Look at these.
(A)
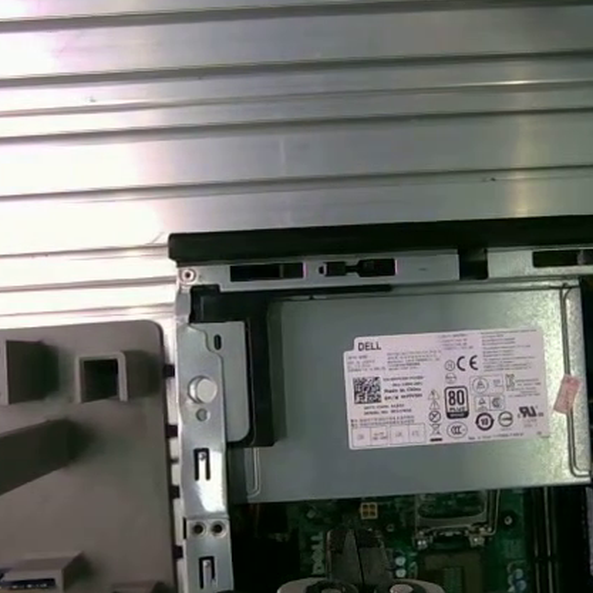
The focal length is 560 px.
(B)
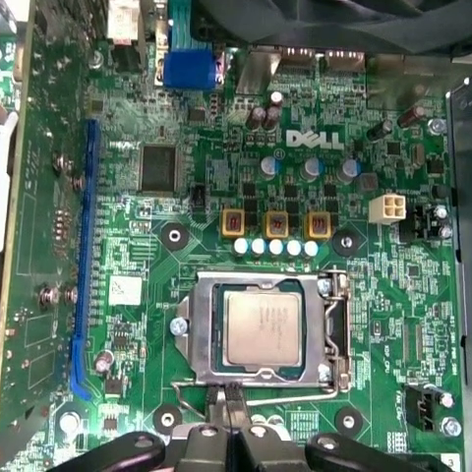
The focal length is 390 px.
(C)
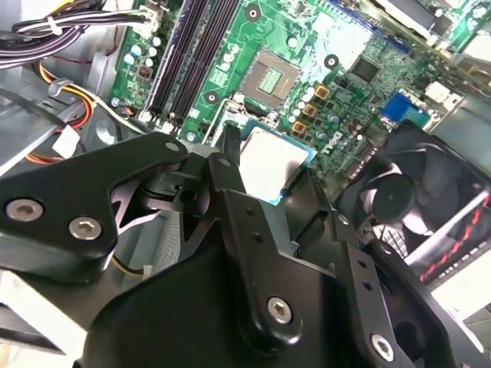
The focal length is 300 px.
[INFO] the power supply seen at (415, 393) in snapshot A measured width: 0.083 m.
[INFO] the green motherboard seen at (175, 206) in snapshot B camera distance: 0.168 m.
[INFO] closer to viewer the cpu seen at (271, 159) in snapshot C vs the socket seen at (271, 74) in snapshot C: The cpu.
